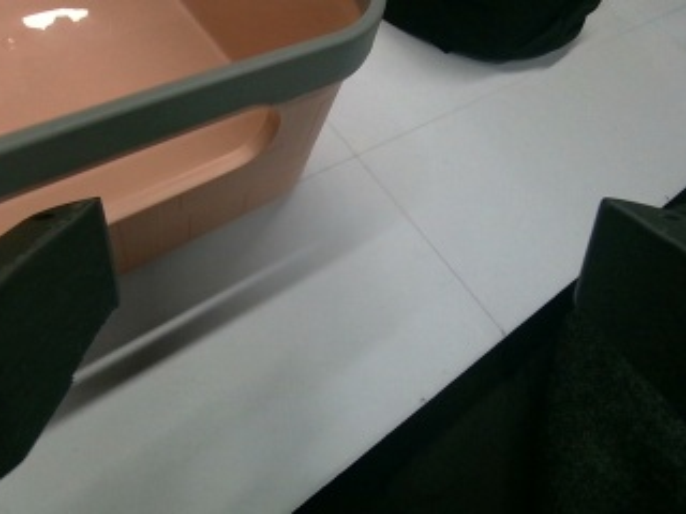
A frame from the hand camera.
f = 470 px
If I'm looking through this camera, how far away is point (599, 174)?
27 centimeters
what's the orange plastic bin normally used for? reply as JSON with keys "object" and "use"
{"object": "orange plastic bin", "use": "holding or carrying loose items"}
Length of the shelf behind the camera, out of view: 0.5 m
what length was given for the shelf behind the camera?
0.5 m
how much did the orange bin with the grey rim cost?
Can't tell the price from the photo.
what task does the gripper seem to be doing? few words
Maybe a pick-and-place, not clear yet
